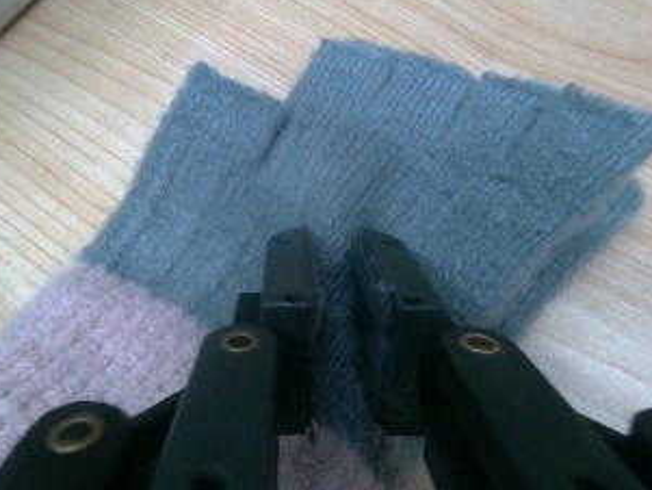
Between pixel (354, 428) and pixel (157, 228), the one lying at greater depth is pixel (157, 228).
Depth-wise, of pixel (403, 20) and pixel (237, 85), the nearer is pixel (237, 85).
The distance of pixel (354, 428) from pixel (237, 85) is about 0.105 m.
